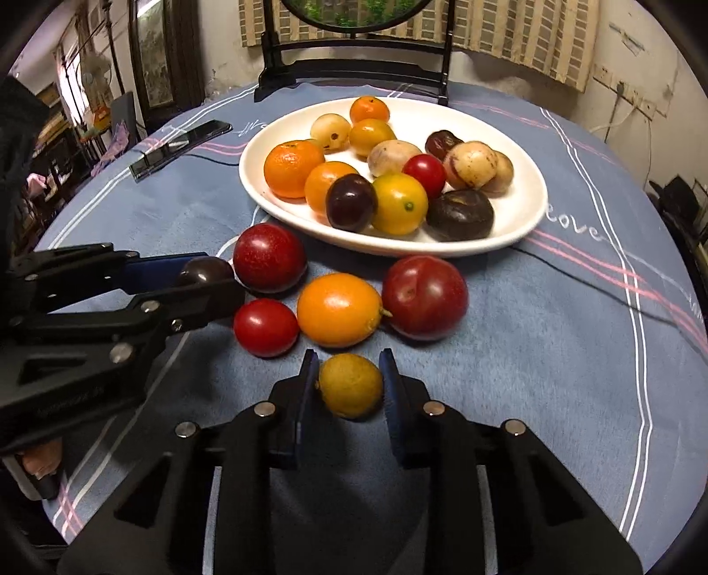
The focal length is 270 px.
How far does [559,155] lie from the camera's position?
0.26 metres

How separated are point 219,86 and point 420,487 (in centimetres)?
174.7

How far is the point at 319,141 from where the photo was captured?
0.22 metres

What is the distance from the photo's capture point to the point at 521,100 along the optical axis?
401 mm

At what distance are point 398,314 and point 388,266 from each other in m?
0.05

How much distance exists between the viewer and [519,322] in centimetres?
13.3

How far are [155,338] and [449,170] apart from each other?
18.4 cm

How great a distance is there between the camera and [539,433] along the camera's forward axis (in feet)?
0.32

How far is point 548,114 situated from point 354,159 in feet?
1.61

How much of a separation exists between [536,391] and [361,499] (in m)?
0.10

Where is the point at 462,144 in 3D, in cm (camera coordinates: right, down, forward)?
(7.6, -9.8, 15.6)

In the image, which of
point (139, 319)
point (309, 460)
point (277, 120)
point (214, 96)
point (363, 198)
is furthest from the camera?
point (214, 96)

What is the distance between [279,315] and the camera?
11.9 centimetres

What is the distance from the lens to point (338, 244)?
141mm

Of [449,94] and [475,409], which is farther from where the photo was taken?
[449,94]

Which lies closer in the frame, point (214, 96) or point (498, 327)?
point (498, 327)

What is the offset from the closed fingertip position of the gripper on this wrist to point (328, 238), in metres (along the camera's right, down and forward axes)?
(-0.012, -0.062, 0.004)

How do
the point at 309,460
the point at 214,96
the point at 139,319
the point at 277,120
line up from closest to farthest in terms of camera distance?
1. the point at 139,319
2. the point at 309,460
3. the point at 277,120
4. the point at 214,96

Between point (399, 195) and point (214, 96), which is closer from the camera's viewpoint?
point (399, 195)

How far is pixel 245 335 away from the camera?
0.382ft

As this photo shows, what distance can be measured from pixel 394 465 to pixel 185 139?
1.432 ft

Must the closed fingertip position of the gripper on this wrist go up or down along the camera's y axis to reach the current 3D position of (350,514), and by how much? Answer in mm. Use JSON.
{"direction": "down", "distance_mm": 57}

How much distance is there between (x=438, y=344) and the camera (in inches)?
5.10

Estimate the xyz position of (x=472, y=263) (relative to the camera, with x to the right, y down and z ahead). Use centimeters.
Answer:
(7.6, -1.6, 15.8)

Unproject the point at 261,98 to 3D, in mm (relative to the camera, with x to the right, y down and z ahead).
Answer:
(-169, -359, 401)

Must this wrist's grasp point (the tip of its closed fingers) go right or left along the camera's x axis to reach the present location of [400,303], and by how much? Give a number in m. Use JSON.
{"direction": "right", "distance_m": 0.020}

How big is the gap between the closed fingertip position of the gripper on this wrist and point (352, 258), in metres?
0.06
